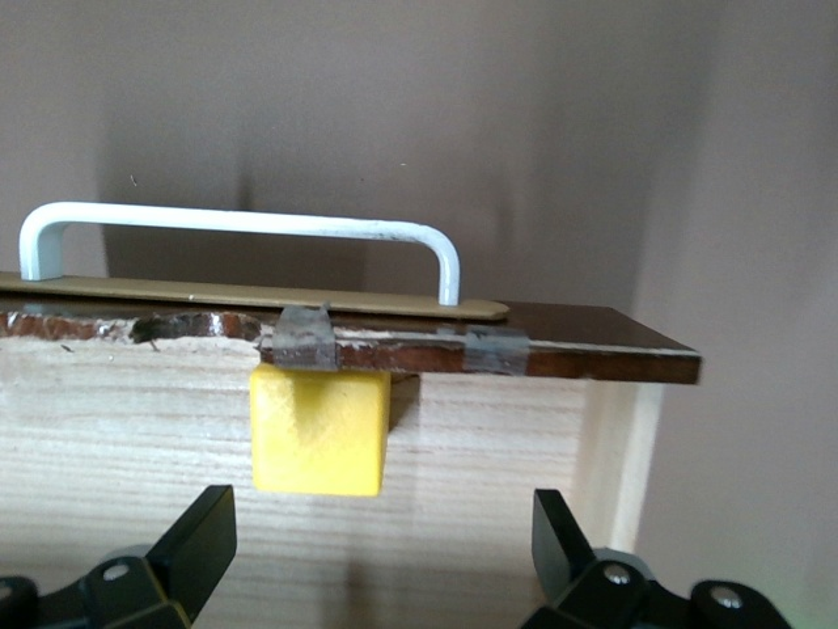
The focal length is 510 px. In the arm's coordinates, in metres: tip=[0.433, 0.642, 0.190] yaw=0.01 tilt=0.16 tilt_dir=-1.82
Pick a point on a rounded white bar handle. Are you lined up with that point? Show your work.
Rounded white bar handle: at (42, 262)
Going straight down, the gripper lands at: (404, 399)
Offset right in the picture ≈ -0.138 m
Offset up in the picture ≈ 0.071 m
Picture right, in the arm's axes = (cos(yaw), sin(yaw)) = (cos(0.01), sin(0.01)) = (1.000, 0.010)
Picture up, in the arm's axes = (-sin(yaw), cos(yaw)) = (-0.010, 1.000)
Move = offset right × picture right + offset up × picture up = -0.138 × (1.000, 0.010) + 0.071 × (-0.010, 1.000) = (-0.139, 0.070) m
Goal = tip + move = (0.433, 0.642) + (-0.139, 0.070) = (0.294, 0.712) m
Length of the move = √((-0.139)² + 0.070²) = 0.156 m
Lined up (within 0.02 m)? 0.156 ≥ 0.02, so no
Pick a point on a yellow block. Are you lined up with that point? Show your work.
Yellow block: at (318, 422)
Going straight down, the gripper lands at: (404, 399)
Offset right in the picture ≈ -0.028 m
Offset up in the picture ≈ 0.013 m (measured parallel to the ground, though from here the point appears below the landing spot)
Picture right, in the arm's axes = (cos(yaw), sin(yaw)) = (cos(0.01), sin(0.01)) = (1.000, 0.010)
Picture up, in the arm's axes = (-sin(yaw), cos(yaw)) = (-0.010, 1.000)
Move = offset right × picture right + offset up × picture up = -0.028 × (1.000, 0.010) + 0.013 × (-0.010, 1.000) = (-0.028, 0.013) m
Goal = tip + move = (0.433, 0.642) + (-0.028, 0.013) = (0.405, 0.655) m
Length of the move = √((-0.028)² + 0.013²) = 0.031 m
Lined up (within 0.02 m)? 0.031 ≥ 0.02, so no
